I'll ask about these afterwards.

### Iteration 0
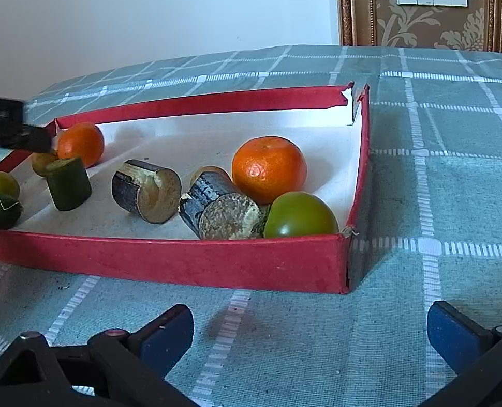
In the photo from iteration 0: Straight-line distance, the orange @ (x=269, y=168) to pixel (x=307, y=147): 81 mm.

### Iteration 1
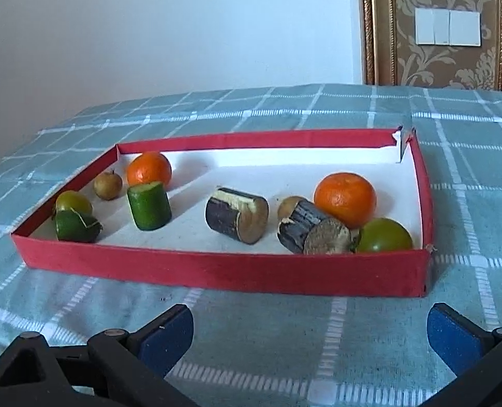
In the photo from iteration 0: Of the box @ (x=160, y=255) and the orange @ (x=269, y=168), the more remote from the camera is the orange.
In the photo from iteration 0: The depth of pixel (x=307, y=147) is 288 mm.
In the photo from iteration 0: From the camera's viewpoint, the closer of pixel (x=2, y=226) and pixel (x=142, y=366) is pixel (x=142, y=366).
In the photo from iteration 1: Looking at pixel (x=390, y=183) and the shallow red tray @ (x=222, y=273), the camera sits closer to the shallow red tray @ (x=222, y=273).
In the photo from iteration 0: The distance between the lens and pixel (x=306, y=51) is 564 mm.
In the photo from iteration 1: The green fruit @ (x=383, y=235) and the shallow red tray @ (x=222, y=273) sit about 97 mm from each other.
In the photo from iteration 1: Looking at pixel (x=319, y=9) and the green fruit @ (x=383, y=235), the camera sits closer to the green fruit @ (x=383, y=235).
